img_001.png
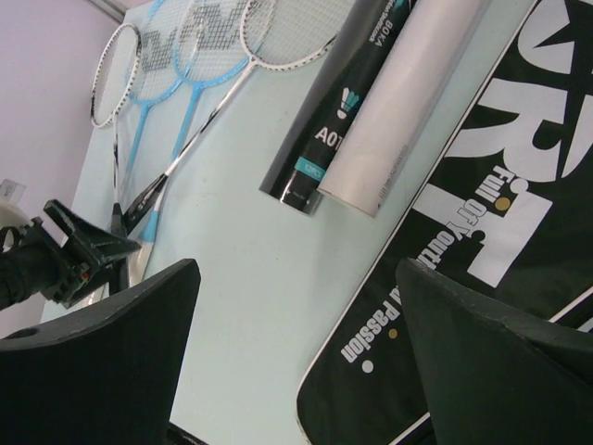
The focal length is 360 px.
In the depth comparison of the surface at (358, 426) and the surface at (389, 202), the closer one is the surface at (358, 426).
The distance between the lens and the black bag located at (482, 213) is 31.2 centimetres.
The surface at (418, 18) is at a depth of 34.6 centimetres.
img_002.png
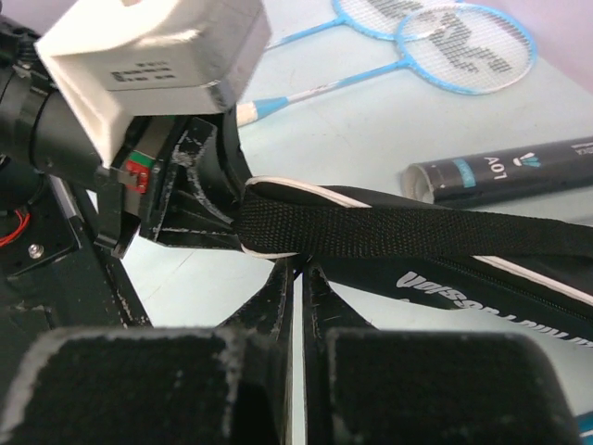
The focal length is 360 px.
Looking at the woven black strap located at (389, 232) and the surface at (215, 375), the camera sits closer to the surface at (215, 375).
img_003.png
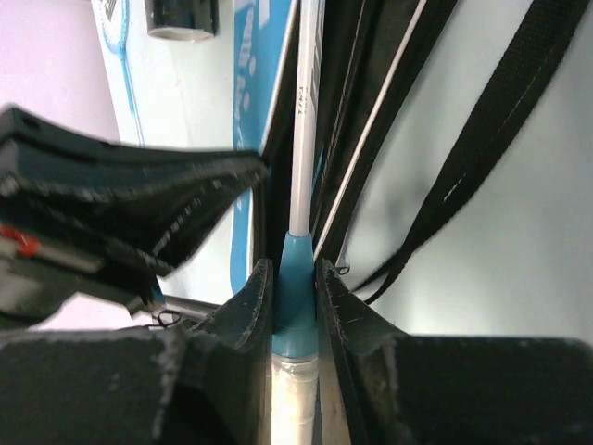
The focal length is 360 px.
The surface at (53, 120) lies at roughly 78.0 centimetres from the camera.
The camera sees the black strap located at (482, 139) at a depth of 18.6 centimetres.
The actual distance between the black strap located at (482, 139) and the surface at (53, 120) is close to 88.0 centimetres.
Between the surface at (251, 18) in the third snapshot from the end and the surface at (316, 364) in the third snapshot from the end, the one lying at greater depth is the surface at (251, 18) in the third snapshot from the end.
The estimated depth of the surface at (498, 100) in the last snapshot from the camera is 17.6 centimetres.
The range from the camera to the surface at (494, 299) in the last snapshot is 20.2 centimetres.
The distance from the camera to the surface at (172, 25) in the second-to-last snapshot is 8.5 centimetres.
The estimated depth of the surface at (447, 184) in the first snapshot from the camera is 33.6 centimetres.
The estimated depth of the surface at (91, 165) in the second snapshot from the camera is 14.9 centimetres.
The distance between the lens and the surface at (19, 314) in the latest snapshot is 16.7 centimetres.
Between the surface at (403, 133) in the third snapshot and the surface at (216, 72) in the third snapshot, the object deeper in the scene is the surface at (216, 72) in the third snapshot.
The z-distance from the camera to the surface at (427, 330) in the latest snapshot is 24.2 centimetres.
